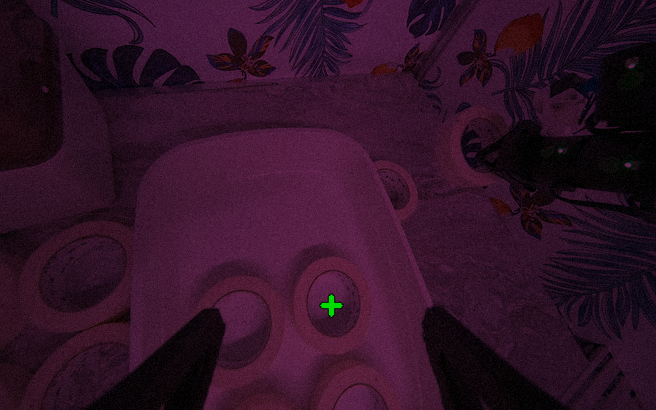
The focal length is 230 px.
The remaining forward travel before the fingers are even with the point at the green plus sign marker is 18 centimetres.
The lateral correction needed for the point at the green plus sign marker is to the right.
